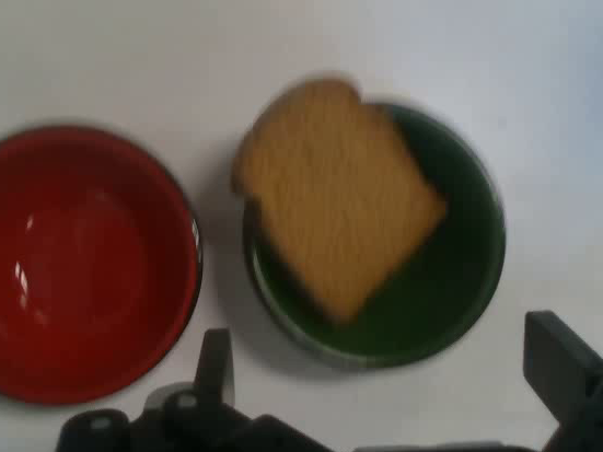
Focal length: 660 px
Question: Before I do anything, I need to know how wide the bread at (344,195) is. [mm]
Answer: Around 99 millimetres across.

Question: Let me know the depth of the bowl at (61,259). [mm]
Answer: Roughly 418 millimetres from the viewpoint.

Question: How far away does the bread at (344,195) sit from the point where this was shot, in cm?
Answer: Maybe 37.1 centimetres.

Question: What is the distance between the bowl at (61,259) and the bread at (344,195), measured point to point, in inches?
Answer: It's about 7.2 inches.

